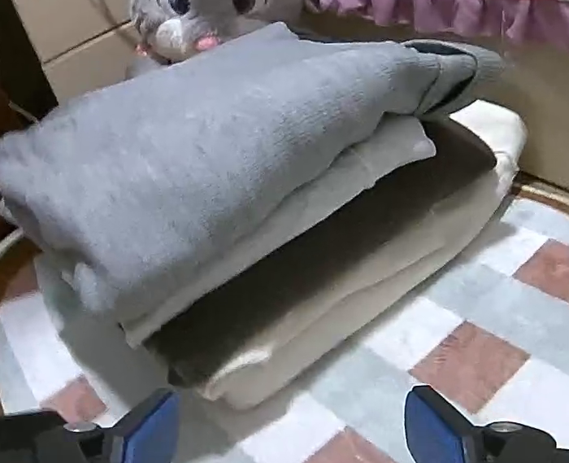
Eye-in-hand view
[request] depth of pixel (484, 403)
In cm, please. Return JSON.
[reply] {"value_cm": 41.1}
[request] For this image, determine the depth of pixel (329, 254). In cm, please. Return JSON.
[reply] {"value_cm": 44.8}
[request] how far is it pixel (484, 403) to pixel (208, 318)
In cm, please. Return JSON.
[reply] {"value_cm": 20.9}
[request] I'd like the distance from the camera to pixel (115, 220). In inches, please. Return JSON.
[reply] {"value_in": 13.8}
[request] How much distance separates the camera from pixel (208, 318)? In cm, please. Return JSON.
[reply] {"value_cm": 40.9}
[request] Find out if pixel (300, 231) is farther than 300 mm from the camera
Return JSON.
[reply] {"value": true}
